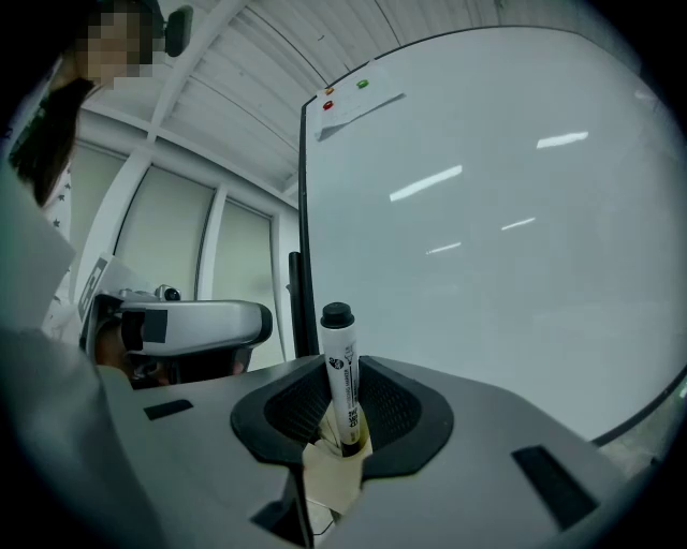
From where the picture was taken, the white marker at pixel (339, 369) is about 9 cm away.
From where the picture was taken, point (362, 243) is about 19 cm away.
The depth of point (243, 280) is 118 cm.
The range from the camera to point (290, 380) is 7 cm.
